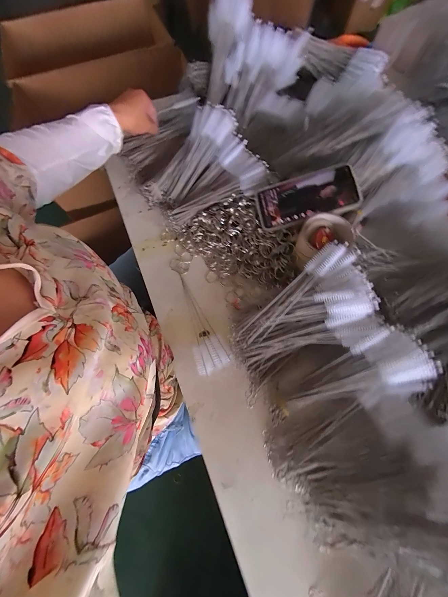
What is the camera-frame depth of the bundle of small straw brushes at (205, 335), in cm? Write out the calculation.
Opposite edges: (182, 274), (207, 375)
Real size across the line of sight ≈ 18.0 cm
Apparent size = √((207 - 182)² + (375 - 274)²) = 104 px
Focal length ≈ 220 px
Distance = focal length × real size / apparent size = 220 × 18.0 / 104 = 38.1 cm
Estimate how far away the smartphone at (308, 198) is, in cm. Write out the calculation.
Opposite edges: (257, 210), (357, 185)
Real size across the line of sight ≈ 17.8 cm
Apparent size = √((357 - 257)² + (210 - 185)²) = 103 px
Distance = focal length × real size / apparent size = 220 × 17.8 / 103 = 38.0 cm
